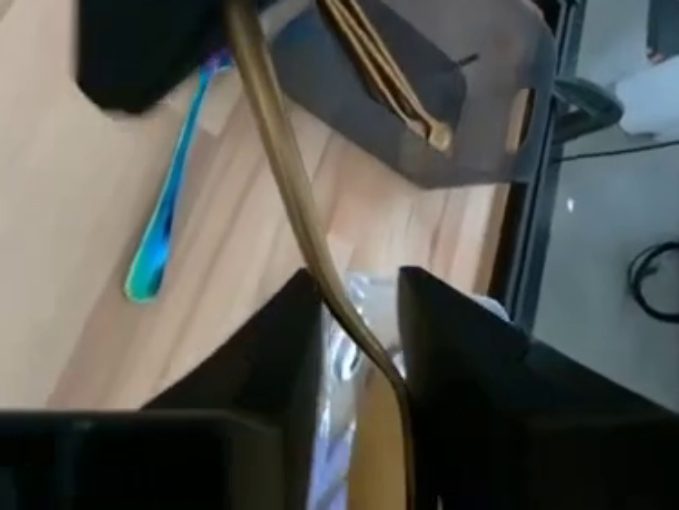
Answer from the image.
### Left/right offset of the rainbow spoon with respect to the end effector? Measure in metres. Answer in JSON. Positive means left.
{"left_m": 0.102}

### How much more must the gripper move forward for its fingers to be level with the rainbow spoon? Measure in metres. Answer in JSON.
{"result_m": 0.193}

